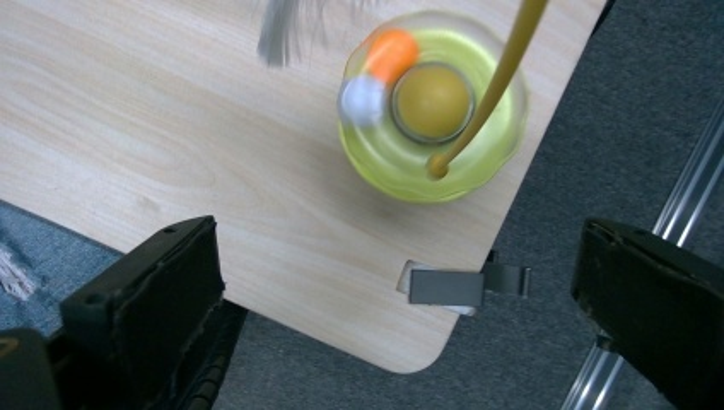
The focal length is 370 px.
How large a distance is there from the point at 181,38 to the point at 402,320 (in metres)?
0.210

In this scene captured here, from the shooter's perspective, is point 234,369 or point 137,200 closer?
point 137,200

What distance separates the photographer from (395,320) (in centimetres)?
22.3

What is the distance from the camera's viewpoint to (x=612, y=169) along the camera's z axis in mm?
876

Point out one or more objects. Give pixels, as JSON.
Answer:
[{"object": "thin yellow wand", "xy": [496, 81]}]

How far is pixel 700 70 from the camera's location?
866mm

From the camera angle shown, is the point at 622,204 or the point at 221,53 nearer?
the point at 221,53

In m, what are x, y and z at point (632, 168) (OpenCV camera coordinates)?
(0.645, -0.086, 0.876)

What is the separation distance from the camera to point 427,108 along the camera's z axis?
0.157 meters

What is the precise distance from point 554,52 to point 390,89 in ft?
0.397

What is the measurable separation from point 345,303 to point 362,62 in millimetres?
135

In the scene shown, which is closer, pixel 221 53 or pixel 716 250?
pixel 221 53

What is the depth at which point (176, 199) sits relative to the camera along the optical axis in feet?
0.713

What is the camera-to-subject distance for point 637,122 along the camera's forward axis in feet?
2.859

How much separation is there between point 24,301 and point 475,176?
11.26 inches

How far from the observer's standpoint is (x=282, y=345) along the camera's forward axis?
0.878m

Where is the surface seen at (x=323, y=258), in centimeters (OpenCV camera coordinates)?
(-2.2, 3.2, 22.1)

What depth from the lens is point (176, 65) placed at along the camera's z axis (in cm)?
21.4
